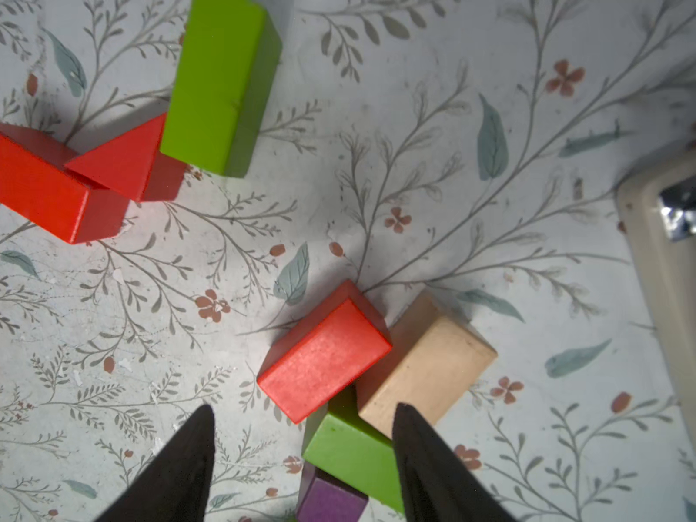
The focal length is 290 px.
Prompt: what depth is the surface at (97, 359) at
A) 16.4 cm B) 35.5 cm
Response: A

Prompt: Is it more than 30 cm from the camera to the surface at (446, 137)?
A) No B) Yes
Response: A

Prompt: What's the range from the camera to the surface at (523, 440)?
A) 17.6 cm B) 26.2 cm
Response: A

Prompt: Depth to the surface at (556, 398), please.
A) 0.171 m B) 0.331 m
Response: A

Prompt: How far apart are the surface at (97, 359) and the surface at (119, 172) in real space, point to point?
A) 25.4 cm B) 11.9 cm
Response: B

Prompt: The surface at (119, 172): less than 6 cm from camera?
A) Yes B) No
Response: B

